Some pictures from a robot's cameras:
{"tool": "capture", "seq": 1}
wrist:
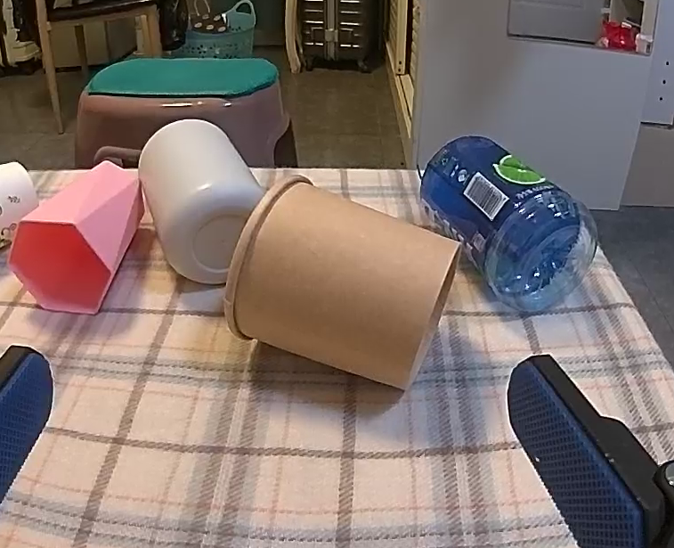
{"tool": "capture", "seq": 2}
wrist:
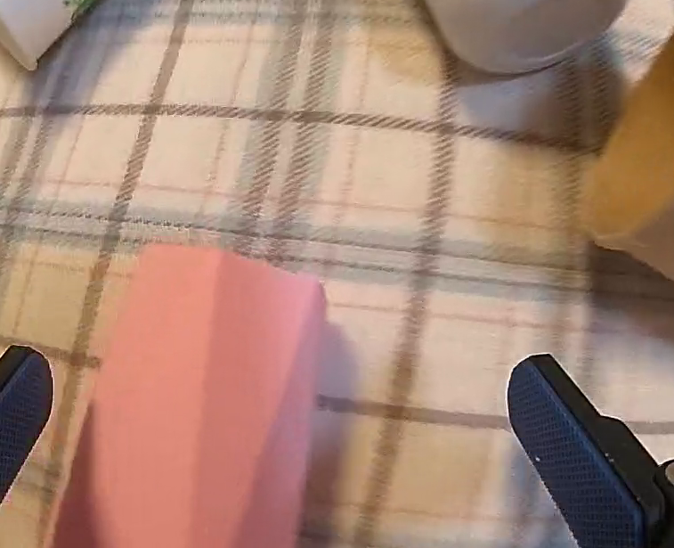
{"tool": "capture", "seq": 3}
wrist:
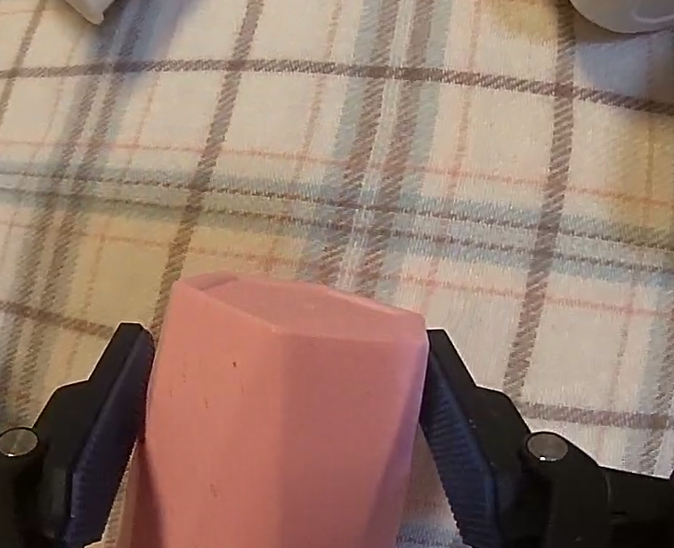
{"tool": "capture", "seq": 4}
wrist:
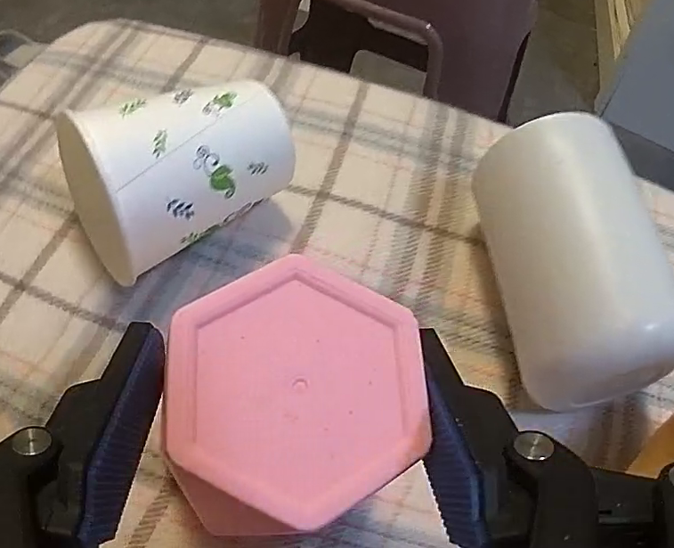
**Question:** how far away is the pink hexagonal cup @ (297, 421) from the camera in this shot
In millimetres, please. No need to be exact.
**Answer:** 94

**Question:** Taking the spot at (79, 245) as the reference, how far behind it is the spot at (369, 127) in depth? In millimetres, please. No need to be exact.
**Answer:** 59

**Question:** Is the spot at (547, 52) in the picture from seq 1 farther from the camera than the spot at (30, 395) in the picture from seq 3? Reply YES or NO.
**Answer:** YES.

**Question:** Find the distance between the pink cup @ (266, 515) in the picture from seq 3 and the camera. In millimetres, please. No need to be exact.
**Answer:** 85

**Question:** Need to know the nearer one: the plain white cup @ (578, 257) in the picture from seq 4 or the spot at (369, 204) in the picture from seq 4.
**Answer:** plain white cup @ (578, 257) in the picture from seq 4

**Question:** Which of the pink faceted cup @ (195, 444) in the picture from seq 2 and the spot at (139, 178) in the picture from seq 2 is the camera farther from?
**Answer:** spot at (139, 178) in the picture from seq 2

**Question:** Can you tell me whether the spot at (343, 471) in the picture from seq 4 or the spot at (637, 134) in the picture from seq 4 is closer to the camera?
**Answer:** spot at (343, 471) in the picture from seq 4

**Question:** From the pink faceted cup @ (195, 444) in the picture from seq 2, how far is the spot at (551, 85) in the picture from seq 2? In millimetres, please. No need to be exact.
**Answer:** 163

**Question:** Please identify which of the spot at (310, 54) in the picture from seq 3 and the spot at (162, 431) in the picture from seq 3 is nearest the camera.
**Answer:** spot at (162, 431) in the picture from seq 3

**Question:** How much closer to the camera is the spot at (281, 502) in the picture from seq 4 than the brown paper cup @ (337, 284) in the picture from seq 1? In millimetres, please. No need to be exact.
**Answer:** 144

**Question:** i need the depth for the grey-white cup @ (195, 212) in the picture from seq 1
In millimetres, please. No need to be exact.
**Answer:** 291

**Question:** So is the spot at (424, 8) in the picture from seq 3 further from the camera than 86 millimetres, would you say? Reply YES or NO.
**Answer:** YES.

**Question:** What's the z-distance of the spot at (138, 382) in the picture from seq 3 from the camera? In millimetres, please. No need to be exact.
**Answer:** 99

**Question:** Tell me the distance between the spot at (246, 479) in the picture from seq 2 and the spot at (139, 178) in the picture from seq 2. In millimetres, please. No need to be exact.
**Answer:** 114

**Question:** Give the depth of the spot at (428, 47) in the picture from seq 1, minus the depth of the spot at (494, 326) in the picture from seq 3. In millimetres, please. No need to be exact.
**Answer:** 999

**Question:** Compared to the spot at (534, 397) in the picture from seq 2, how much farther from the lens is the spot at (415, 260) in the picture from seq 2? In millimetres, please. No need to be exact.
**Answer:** 67

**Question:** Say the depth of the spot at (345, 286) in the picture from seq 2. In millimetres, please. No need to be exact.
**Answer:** 170

